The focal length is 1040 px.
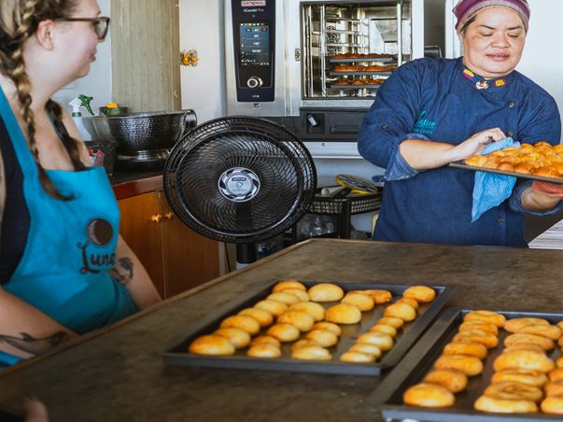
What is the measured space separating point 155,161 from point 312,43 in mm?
2092

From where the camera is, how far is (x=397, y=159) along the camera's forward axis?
3.32 meters

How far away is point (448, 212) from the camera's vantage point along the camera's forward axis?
3386 mm

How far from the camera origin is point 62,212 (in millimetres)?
2141

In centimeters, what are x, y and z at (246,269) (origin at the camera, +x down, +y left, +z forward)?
(15, 9, 265)

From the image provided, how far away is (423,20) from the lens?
650 cm

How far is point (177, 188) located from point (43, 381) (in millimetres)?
1567

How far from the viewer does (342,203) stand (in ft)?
19.1

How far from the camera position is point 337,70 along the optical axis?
6703 mm

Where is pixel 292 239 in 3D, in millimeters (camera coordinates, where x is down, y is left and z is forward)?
(152, -58, 5592)

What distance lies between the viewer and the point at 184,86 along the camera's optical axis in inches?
256

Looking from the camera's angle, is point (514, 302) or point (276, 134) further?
point (276, 134)

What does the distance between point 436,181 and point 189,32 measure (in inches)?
131

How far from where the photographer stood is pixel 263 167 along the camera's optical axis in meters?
3.25

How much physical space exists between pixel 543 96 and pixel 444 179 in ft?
1.45

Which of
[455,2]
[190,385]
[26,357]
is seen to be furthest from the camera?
[455,2]

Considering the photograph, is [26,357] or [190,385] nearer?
[190,385]

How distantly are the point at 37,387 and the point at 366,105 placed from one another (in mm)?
4943

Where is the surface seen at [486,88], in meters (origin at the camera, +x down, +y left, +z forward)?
(-0.40, -0.66, 3.43)

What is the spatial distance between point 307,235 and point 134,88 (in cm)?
130

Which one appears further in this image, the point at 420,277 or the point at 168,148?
the point at 168,148

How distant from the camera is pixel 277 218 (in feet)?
10.6

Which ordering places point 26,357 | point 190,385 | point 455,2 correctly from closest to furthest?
1. point 190,385
2. point 26,357
3. point 455,2
